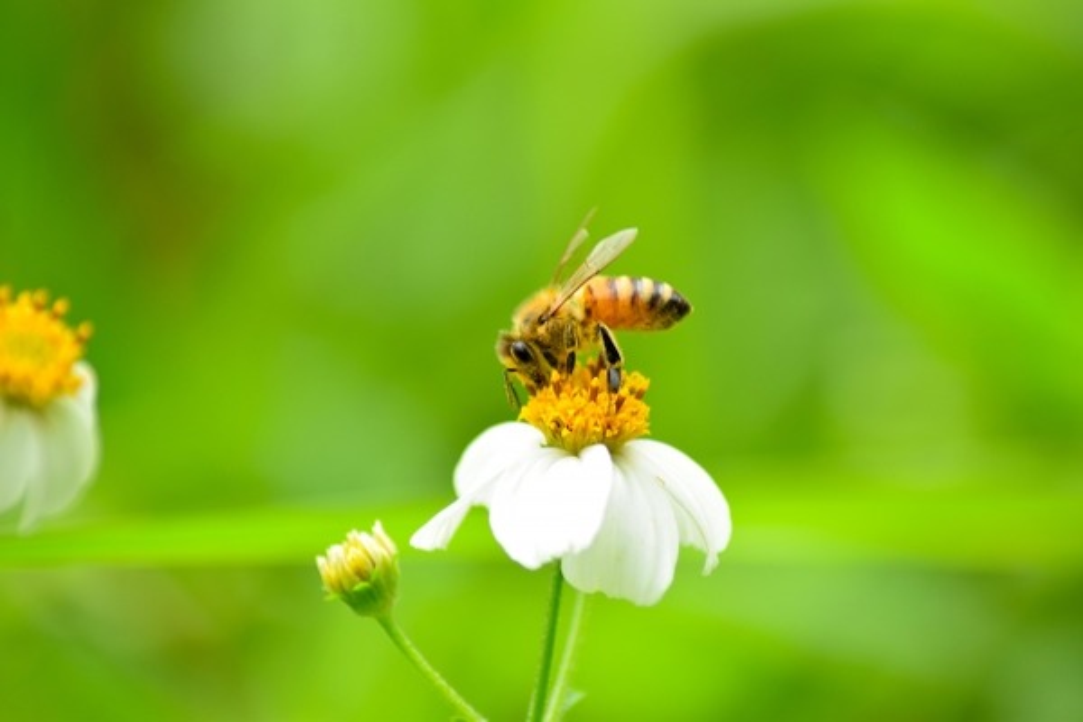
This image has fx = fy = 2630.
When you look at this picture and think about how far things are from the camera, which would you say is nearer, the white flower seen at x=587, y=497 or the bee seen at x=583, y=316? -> white flower
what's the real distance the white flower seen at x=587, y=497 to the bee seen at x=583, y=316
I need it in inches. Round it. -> 1
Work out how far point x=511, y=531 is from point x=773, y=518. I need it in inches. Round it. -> 3
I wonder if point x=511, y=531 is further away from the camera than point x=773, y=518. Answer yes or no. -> No
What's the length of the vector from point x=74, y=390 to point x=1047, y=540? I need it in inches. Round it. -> 4
